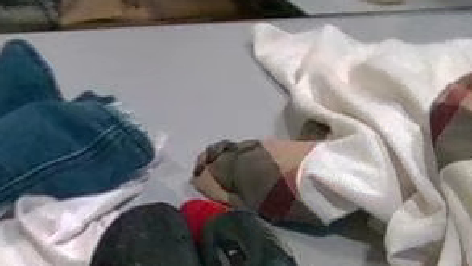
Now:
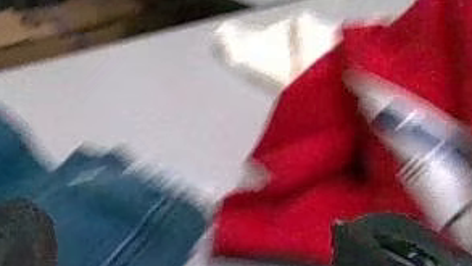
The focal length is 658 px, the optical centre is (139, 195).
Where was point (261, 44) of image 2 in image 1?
[285, 46]
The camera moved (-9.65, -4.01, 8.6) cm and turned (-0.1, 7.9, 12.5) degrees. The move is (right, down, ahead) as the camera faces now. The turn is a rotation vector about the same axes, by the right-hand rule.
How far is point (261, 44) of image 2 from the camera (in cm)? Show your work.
Same point in image 1: (285, 46)
Lens distortion: small
With the camera's turn undone = (285, 46) rotated by (0.1, -7.9, -12.5) degrees = (158, 30)
Disparity in x = 158 - 261 = -103 px
Pixels from centre = 158 - 139 = 19 px
Depth = (focal length * move right - pixels from centre * move ahead) / disparity = (658 * (-9.65) - 19 * 8.6) / (-103) = (-6349.7 - 163.4) / (-103) = -6513.1 / (-103) = 63.2 cm
